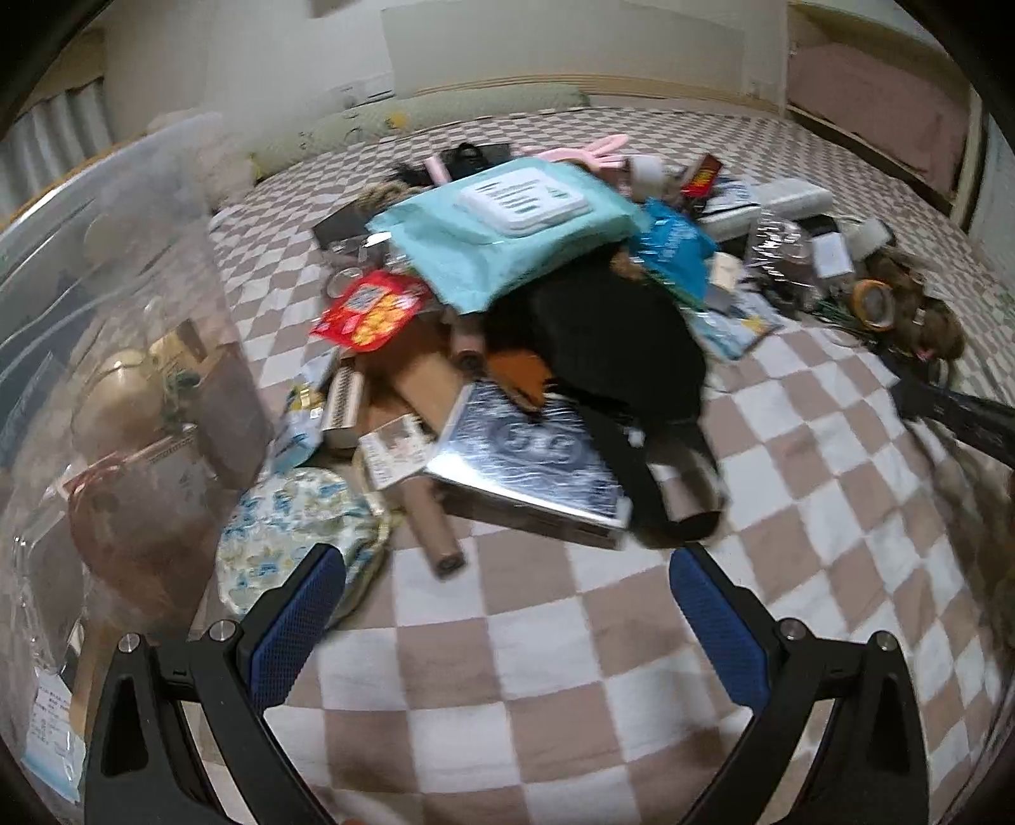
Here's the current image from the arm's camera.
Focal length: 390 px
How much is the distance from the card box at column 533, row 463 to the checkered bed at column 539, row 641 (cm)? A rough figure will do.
8 cm
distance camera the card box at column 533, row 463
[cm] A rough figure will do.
17 cm
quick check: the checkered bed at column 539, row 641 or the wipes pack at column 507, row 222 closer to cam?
The checkered bed
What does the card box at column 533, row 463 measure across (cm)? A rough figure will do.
8 cm
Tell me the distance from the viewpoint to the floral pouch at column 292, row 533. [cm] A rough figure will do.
16 cm
